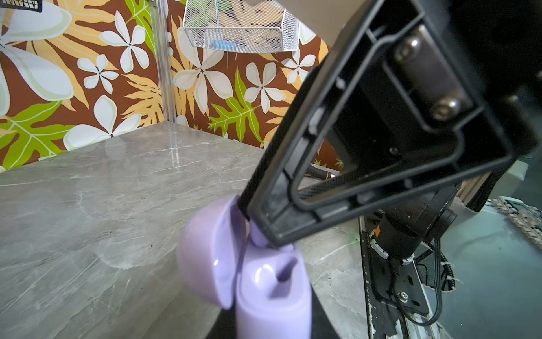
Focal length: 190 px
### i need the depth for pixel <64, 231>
297 mm

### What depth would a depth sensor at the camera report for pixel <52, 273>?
247 mm

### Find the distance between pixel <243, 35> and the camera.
519 mm

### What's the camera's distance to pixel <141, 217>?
338 mm

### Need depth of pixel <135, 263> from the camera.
271 mm

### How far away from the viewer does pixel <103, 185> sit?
393 mm

